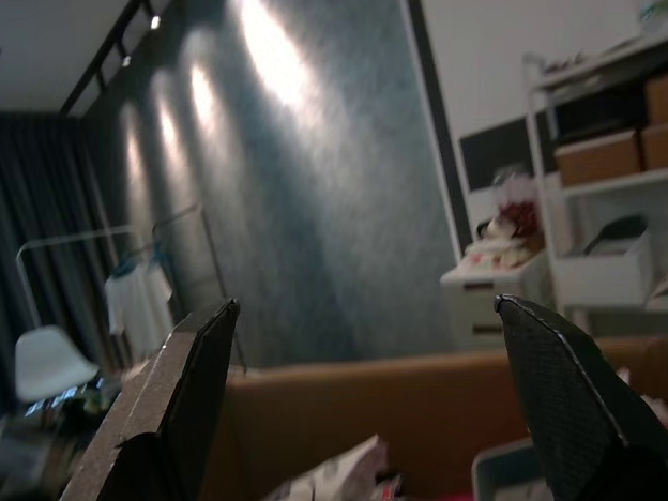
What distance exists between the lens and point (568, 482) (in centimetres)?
7.6

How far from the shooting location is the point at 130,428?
65 mm

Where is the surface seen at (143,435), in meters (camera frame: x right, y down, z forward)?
(-0.028, 0.028, 0.065)

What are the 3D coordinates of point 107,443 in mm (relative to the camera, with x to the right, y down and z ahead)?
(-33, 28, 64)

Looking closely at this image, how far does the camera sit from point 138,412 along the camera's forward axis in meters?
0.068

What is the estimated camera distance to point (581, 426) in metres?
0.072

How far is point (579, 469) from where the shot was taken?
0.073 meters

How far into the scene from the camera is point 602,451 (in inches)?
2.64

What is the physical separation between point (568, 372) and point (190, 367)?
0.068m

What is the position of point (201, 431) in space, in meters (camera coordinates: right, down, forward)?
(-0.024, 0.033, 0.079)

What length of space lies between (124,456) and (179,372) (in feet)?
0.051

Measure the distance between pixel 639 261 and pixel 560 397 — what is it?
1.286 m

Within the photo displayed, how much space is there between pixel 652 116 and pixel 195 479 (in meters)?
1.365

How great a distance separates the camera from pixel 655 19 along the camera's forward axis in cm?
109.6

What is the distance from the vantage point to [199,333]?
8.4 cm

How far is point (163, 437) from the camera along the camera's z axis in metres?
0.065
